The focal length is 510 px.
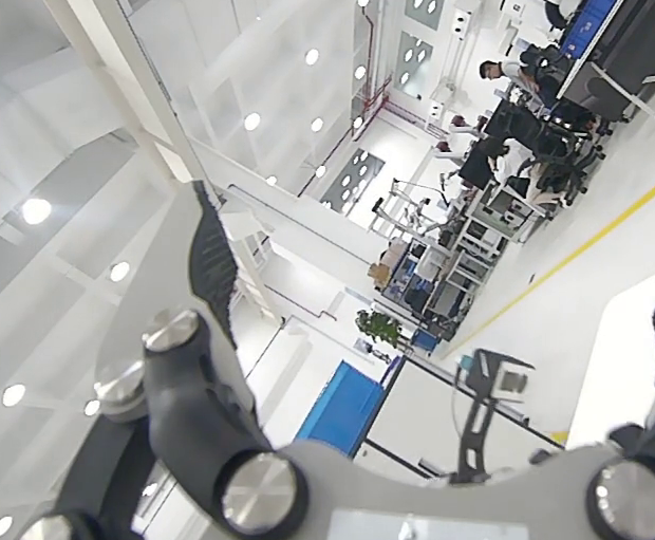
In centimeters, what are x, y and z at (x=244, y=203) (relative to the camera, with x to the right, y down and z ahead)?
(-86.1, -74.3, 572.7)

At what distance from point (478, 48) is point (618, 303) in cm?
596.4

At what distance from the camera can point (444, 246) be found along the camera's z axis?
19.982ft

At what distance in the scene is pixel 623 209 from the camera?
9.656 ft

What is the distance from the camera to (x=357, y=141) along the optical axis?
659.7 centimetres

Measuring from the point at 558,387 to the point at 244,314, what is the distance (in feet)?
15.721

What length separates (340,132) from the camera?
660.8 cm

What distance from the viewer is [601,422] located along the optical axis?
63.4 centimetres

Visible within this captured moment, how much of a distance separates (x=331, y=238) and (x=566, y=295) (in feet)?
9.411

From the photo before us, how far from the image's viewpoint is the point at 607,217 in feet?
10.631

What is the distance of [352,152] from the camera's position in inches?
260.56

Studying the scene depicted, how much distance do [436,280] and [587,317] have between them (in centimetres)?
335.6

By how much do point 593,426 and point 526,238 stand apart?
5368 millimetres

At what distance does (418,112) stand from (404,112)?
0.199 meters

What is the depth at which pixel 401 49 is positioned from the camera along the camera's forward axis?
20.423ft

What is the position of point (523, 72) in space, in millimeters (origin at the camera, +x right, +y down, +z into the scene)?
(1849, -1836, 4288)

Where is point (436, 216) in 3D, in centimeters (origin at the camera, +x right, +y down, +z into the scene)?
(139.8, -67.0, 625.0)

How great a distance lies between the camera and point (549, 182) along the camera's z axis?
442.1 cm
